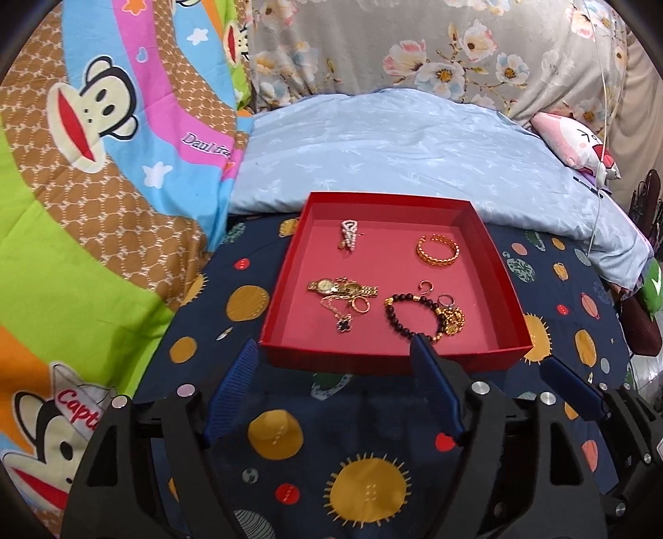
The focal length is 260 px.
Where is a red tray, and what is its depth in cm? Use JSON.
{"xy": [300, 336], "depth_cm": 25.0}
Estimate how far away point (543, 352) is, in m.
0.206
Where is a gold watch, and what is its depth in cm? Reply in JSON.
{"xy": [325, 287], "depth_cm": 28.5}
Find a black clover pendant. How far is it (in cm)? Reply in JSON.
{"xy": [344, 324], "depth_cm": 25.5}
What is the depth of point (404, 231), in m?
0.358
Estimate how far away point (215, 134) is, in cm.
45.3
